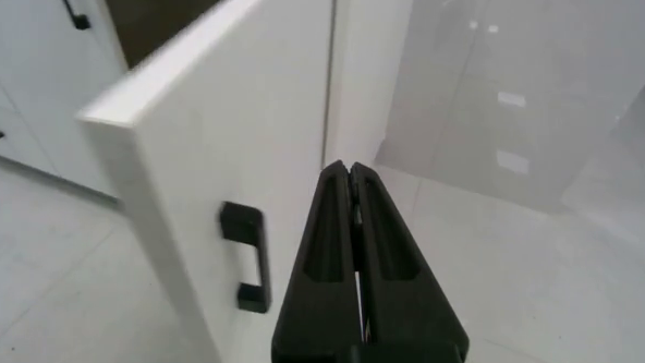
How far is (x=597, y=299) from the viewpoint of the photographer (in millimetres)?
863

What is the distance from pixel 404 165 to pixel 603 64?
62.6 cm

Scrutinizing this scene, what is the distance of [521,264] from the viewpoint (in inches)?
36.68

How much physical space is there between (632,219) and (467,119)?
22.22 inches

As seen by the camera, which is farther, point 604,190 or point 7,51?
point 604,190

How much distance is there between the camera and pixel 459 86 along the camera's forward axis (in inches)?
40.45

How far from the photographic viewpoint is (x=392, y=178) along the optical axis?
1164 millimetres

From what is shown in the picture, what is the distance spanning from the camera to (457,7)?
896 mm

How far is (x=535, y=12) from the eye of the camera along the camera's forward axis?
2.770ft

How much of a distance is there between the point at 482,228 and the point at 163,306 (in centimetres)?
86.9

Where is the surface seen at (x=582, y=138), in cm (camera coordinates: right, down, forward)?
(72.1, -11.8, 97.6)

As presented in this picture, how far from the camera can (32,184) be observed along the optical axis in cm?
112.4

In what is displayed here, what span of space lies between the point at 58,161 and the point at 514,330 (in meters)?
1.29

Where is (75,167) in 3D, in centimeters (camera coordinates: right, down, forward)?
(-69.7, -4.0, 100.5)

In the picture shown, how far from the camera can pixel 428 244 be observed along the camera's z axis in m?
0.98

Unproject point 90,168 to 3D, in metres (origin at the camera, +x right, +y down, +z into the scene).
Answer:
(-0.627, -0.035, 0.965)

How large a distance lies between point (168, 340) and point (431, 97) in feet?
3.14

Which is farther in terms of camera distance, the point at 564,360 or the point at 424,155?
the point at 424,155

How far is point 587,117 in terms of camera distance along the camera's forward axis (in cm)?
93.5
